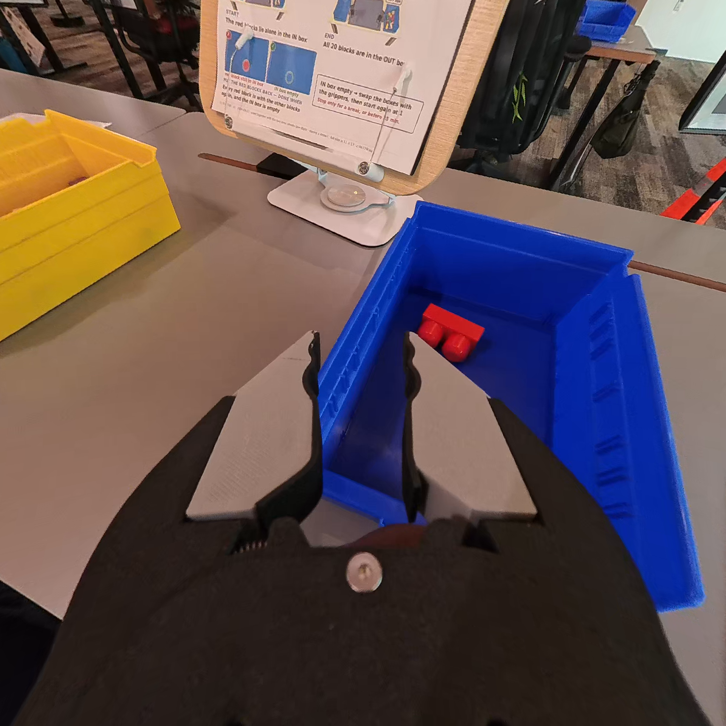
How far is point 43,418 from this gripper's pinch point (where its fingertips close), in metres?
0.327

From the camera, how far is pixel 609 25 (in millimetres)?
1527

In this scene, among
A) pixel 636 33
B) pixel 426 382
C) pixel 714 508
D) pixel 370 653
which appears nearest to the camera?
pixel 370 653

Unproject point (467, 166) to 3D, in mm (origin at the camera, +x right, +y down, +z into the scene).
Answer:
(623, -1166, 1808)

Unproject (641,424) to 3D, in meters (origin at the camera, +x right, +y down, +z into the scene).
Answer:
(0.184, 0.040, 0.200)

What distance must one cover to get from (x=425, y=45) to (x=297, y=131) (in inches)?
6.02

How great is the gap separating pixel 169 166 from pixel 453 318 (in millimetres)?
587

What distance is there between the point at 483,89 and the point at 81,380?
1720 mm

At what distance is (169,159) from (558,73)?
1663mm

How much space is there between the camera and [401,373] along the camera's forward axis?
1.054 ft

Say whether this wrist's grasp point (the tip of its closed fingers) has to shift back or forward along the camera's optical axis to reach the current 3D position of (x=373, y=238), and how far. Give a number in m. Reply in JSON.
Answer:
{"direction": "forward", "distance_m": 0.294}

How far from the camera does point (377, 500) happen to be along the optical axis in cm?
20.6

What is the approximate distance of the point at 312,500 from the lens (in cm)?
7.7

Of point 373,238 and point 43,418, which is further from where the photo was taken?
point 373,238

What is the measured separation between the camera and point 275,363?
4.27 inches

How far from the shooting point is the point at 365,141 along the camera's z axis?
12.74 inches

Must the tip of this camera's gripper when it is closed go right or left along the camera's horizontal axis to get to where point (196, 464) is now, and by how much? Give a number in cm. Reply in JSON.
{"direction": "left", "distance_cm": 3.9}

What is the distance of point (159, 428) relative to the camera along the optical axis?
27.9 cm

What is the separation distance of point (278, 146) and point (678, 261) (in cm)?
57.9

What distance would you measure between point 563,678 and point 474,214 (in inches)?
13.65

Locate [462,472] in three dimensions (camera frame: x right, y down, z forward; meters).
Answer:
(0.023, 0.025, 0.071)

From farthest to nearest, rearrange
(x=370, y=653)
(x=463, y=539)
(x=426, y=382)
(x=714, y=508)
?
1. (x=714, y=508)
2. (x=426, y=382)
3. (x=463, y=539)
4. (x=370, y=653)

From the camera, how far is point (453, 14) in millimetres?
268

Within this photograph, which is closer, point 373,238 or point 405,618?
point 405,618

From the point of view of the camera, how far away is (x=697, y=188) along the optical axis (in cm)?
127.5

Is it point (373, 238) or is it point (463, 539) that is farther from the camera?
point (373, 238)

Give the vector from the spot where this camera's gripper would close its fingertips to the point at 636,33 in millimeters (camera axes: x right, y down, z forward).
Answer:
(1429, -1707, 1440)
